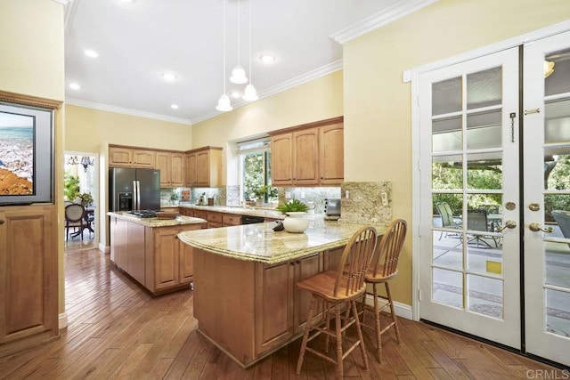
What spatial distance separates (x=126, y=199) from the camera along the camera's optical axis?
5.45m

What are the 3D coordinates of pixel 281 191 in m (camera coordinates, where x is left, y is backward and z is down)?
(0.06, -4.78, 0.03)

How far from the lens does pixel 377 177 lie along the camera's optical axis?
287 centimetres

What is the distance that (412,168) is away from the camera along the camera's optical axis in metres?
2.61

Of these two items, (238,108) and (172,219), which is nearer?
(172,219)

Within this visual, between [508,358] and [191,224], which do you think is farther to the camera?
[191,224]

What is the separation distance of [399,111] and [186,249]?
3018mm

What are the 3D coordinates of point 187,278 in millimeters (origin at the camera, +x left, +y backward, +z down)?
(1279, -3463, 1168)

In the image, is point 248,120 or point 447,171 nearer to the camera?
point 447,171

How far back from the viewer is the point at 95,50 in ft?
11.3

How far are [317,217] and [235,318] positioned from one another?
214cm

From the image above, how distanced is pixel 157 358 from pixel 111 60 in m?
3.83

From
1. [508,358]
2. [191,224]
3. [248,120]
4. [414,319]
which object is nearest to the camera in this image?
[508,358]

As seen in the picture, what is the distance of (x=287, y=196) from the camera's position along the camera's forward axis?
470 centimetres

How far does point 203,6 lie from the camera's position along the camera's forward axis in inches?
104

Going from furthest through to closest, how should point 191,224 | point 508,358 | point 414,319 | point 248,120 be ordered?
point 248,120
point 191,224
point 414,319
point 508,358

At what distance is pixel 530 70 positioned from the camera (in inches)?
80.0

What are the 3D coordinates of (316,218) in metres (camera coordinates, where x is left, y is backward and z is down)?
(-0.44, -3.72, 0.40)

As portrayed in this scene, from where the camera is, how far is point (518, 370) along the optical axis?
1.90 metres

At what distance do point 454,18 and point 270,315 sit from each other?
9.83 feet

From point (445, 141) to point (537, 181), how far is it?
729mm

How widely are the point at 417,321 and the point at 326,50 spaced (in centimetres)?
332

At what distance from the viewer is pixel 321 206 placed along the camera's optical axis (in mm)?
4266
